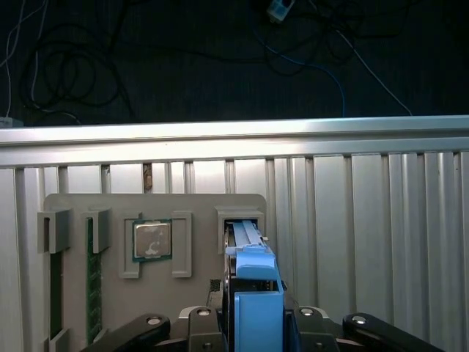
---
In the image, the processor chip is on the left.
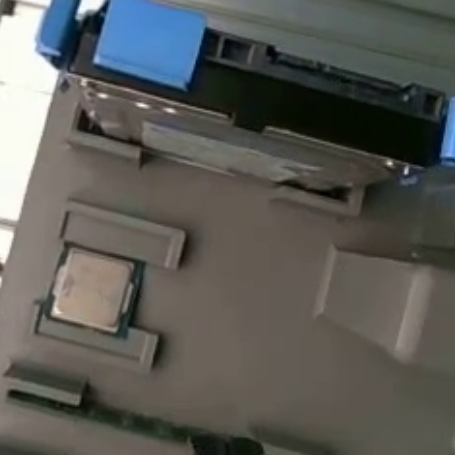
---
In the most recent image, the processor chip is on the left.
